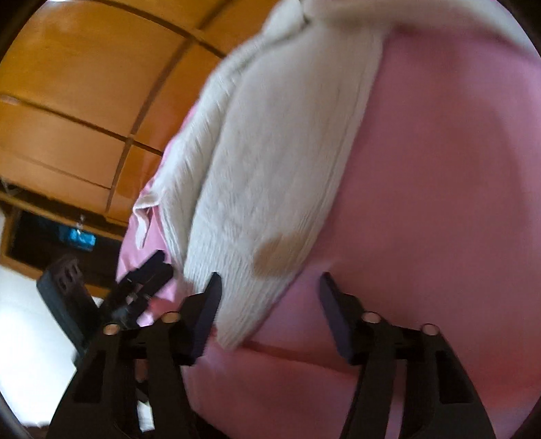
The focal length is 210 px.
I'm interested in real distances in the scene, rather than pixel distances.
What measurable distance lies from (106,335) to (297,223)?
122 mm

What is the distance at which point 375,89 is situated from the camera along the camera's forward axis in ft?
0.383

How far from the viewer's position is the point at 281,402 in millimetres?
105

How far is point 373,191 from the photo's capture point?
0.107 meters

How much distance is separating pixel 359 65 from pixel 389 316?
0.175 m

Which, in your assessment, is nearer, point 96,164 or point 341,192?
point 341,192

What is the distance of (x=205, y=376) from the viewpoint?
0.542 feet

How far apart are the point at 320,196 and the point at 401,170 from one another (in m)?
0.053

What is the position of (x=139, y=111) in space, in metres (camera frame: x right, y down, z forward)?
(-0.348, -0.293, 0.436)

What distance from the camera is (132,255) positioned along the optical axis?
1.903 ft

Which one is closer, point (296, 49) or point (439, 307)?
point (439, 307)

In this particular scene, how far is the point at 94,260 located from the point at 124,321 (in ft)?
11.070

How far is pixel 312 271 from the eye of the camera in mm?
121

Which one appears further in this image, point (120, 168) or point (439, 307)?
point (120, 168)

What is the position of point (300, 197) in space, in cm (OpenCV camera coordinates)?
(2.0, -1.4, 13.7)

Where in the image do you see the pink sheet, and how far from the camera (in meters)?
(442, 202), 0.079 meters

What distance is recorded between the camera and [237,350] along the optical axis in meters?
0.145

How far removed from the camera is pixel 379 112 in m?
0.113
